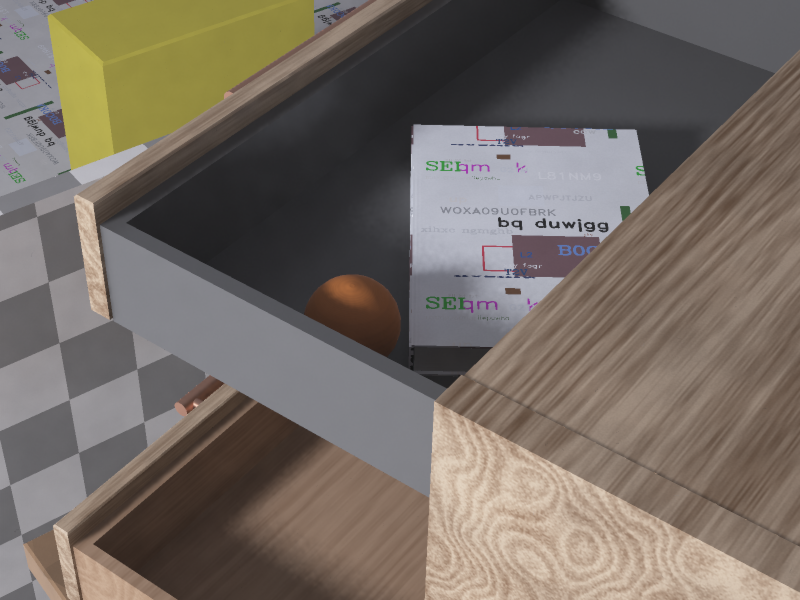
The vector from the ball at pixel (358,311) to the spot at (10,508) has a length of 64 cm.
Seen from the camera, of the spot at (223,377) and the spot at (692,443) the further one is the spot at (223,377).
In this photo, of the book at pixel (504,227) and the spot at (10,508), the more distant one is the spot at (10,508).
